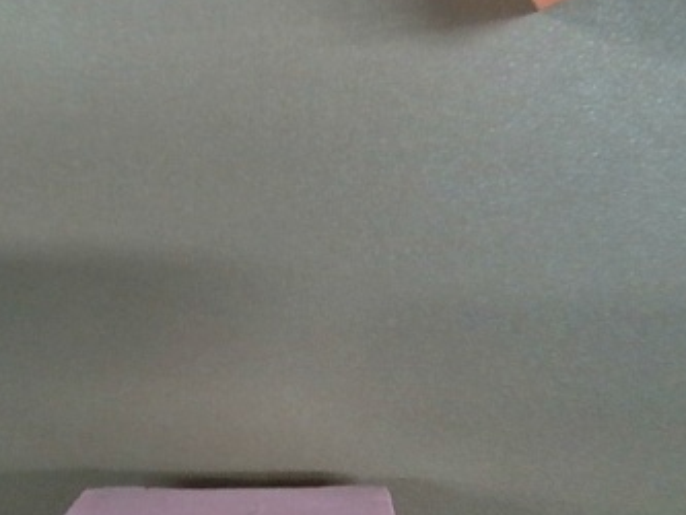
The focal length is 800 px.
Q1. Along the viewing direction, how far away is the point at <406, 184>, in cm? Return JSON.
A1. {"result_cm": 17.5}

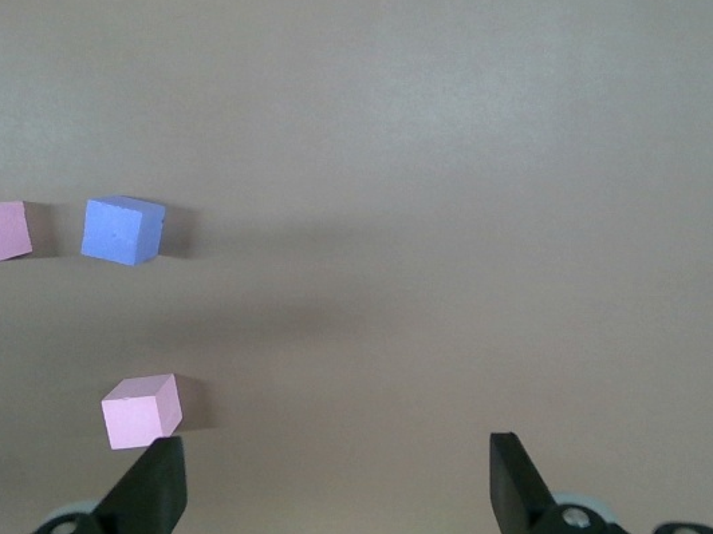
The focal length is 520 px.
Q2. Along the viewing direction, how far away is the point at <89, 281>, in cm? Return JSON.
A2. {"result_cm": 61.8}

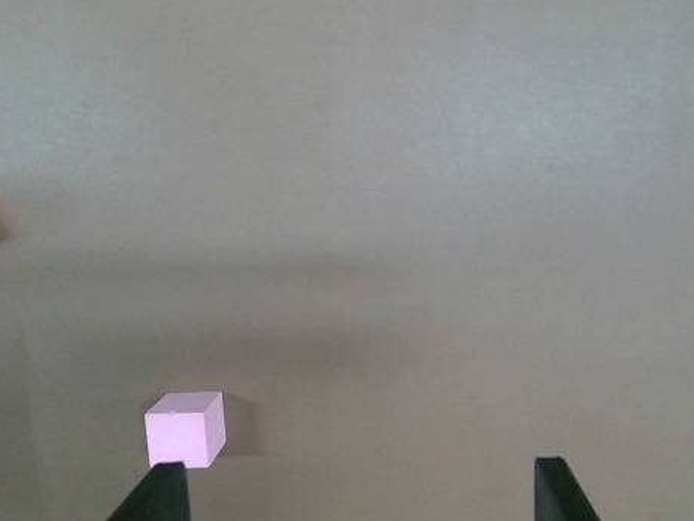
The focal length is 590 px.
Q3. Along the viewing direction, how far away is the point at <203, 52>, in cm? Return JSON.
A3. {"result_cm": 61.7}

